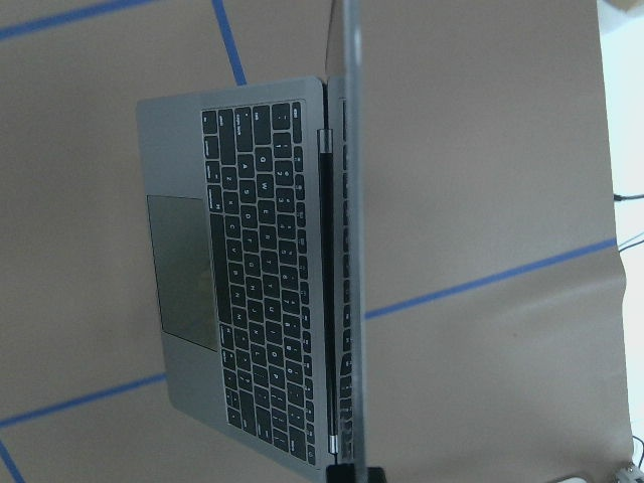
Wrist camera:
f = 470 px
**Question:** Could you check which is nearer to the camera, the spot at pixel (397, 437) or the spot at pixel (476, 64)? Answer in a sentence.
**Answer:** That would be the spot at pixel (476, 64).

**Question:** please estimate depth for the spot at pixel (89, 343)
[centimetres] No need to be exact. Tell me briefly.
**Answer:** About 53 centimetres.

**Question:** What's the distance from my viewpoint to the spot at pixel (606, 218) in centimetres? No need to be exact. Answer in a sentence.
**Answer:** I'd say 55 centimetres.

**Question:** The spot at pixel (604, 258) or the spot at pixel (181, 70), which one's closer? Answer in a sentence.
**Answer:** It's the spot at pixel (181, 70).

